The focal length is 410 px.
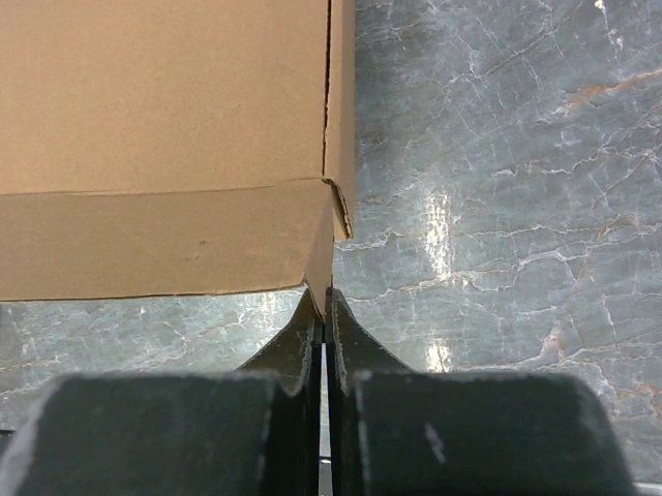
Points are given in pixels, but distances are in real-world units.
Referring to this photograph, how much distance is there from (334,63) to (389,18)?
13.0 cm

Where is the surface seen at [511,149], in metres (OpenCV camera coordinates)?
(0.119, -0.065, 0.262)

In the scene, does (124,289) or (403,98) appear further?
(403,98)

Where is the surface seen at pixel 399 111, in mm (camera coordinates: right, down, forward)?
(47, -91, 268)

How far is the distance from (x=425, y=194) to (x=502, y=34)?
0.357 ft

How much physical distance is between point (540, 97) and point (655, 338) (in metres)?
0.18

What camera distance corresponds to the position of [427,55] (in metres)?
0.26

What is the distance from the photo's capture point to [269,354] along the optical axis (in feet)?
0.29

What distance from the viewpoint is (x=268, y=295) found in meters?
0.31

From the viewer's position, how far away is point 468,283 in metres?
0.28

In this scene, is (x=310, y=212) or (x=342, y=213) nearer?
(x=310, y=212)

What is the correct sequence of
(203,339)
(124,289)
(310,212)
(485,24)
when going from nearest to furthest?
(124,289) → (310,212) → (485,24) → (203,339)

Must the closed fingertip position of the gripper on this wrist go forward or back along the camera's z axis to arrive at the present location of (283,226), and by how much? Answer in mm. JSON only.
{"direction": "back", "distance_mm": 28}

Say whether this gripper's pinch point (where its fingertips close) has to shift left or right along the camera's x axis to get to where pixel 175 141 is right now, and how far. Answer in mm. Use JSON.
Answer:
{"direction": "left", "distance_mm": 58}

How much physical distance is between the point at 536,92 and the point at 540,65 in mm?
16

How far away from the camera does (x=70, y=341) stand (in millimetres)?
348

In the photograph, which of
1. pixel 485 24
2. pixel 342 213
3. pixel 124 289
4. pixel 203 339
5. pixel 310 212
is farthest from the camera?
pixel 203 339

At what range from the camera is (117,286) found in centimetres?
10.5

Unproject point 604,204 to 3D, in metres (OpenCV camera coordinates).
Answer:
(0.179, -0.029, 0.261)

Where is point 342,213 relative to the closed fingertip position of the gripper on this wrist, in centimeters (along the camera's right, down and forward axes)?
(0.7, -3.2, 0.6)

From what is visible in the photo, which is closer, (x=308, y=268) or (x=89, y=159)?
(x=308, y=268)

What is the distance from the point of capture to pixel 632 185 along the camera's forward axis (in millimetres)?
256

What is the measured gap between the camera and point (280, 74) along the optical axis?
0.528 feet

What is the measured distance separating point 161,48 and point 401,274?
201 millimetres

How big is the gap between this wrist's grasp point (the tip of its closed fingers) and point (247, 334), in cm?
18.8

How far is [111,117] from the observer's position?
16.6cm

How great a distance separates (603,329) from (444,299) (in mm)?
110
